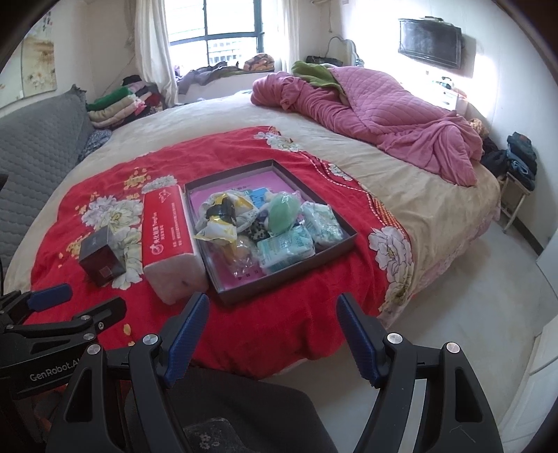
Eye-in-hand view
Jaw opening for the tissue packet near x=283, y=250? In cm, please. Around 4.6 cm
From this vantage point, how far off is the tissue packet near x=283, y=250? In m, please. Around 0.287 m
